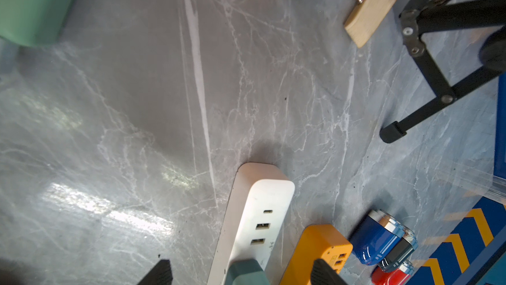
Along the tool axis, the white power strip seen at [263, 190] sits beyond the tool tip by 5 cm.
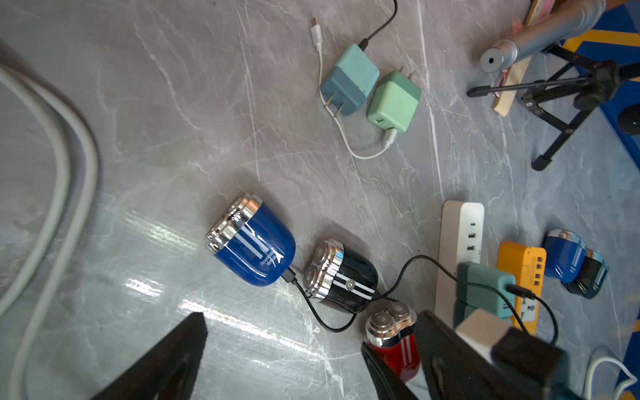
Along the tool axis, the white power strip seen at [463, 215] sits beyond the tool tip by 16 cm.
